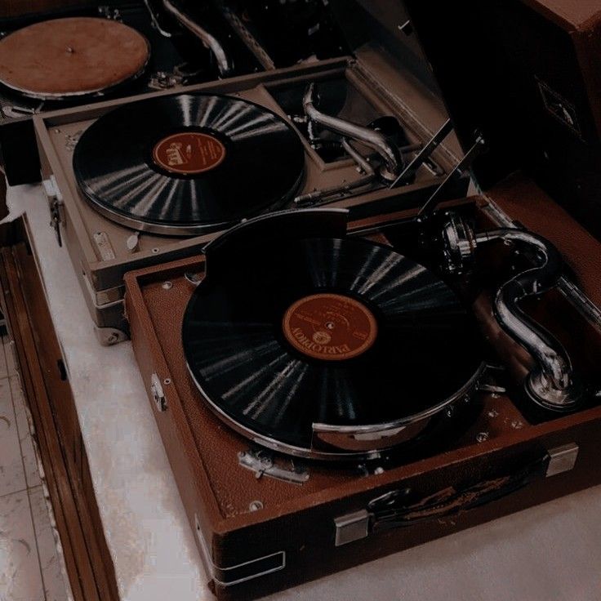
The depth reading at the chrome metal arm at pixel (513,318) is ninety-nine centimetres.
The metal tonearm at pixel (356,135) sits one hundred twenty centimetres from the camera.
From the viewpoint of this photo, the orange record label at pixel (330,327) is ninety-eight centimetres away.
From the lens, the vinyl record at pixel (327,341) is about ninety-seven centimetres away.
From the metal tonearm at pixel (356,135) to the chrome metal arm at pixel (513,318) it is thirty centimetres.
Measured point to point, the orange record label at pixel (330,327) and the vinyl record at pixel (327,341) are two centimetres apart.
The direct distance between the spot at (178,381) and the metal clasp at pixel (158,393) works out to two centimetres.
